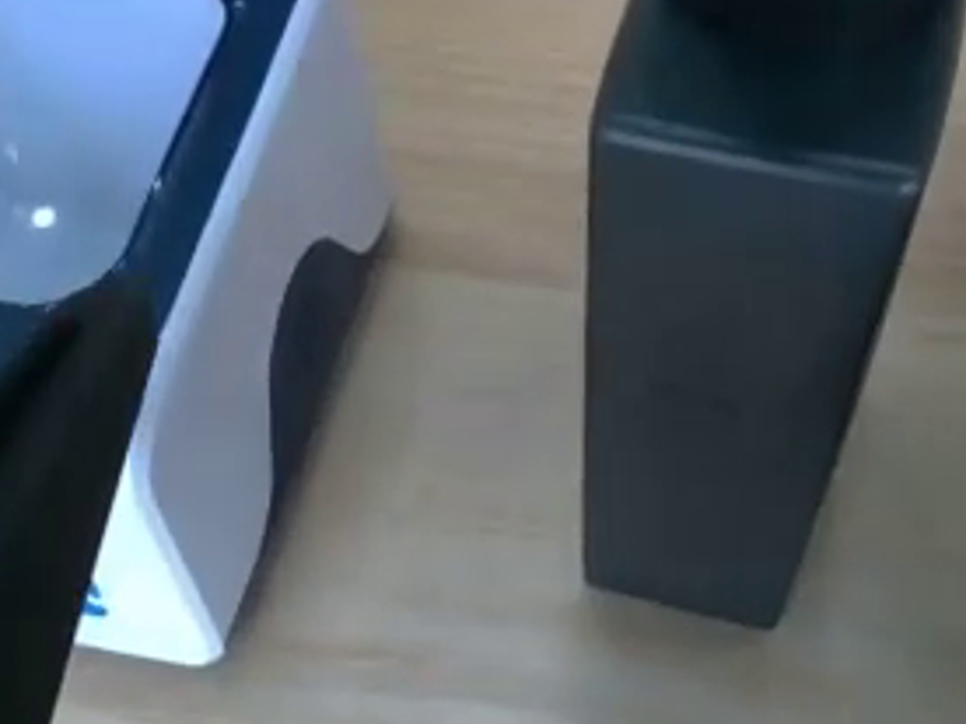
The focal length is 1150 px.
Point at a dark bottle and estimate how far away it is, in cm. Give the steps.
Position in the image: (782, 61)
Edges: (595, 108), (922, 183)
Size in the image = √((922 - 595)² + (183 - 108)²) = 335 px
True size ≈ 3.3 cm
Depth = focal length · true size / size in the image = 1150 · 3.3 / 335 = 11.3 cm
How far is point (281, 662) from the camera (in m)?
0.190
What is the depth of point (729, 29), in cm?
11.7
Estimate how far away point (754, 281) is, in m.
0.123
